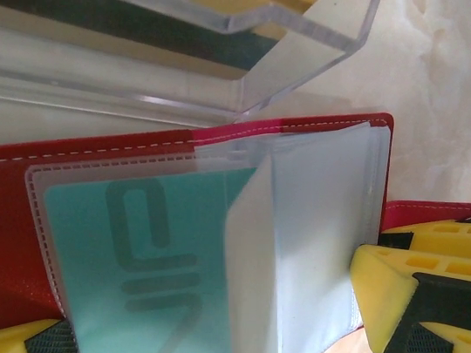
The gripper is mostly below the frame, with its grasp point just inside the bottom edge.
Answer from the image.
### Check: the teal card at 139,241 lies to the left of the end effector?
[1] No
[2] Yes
[2]

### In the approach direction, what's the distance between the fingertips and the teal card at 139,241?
0.008m.

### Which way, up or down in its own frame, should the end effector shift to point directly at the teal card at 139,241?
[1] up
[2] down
[1]

